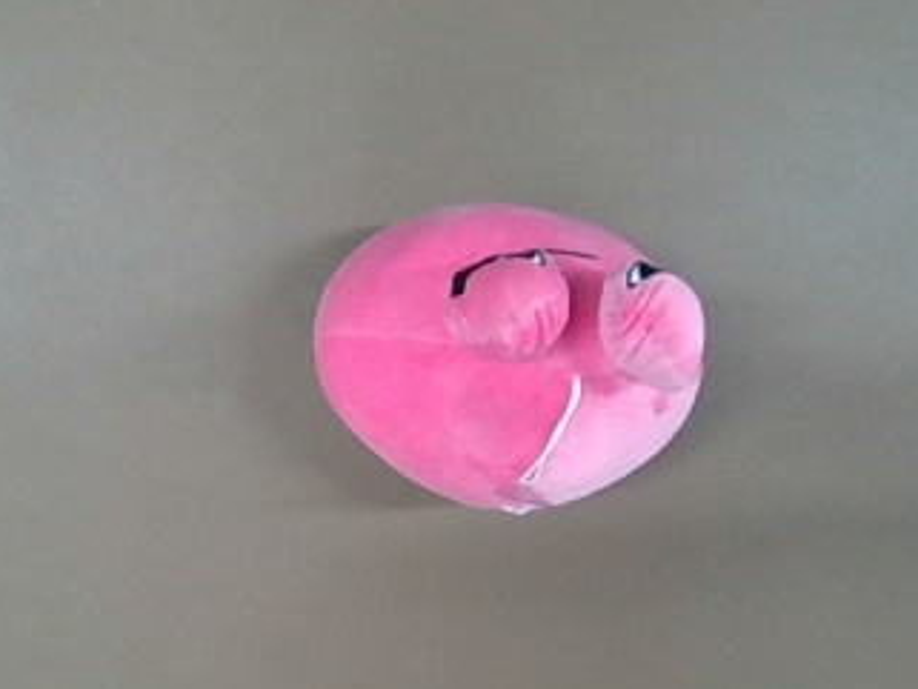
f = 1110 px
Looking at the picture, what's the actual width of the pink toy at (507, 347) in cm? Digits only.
18.2
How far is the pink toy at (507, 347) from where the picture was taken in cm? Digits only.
44.1
